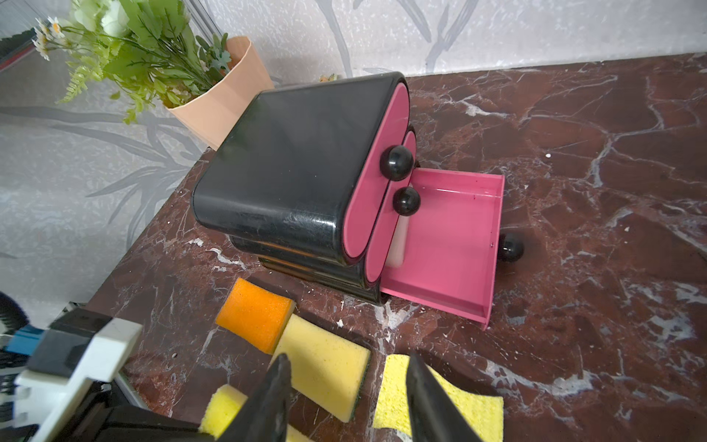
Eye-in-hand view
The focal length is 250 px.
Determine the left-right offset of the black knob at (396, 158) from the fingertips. right 43 mm
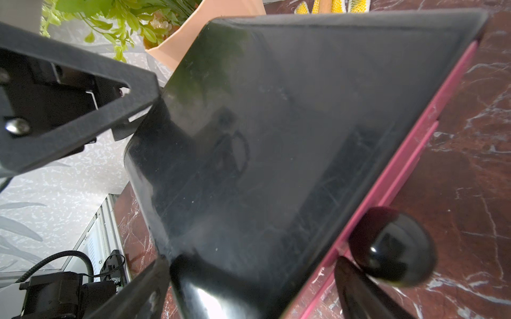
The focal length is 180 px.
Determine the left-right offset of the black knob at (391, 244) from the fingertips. right 54 mm
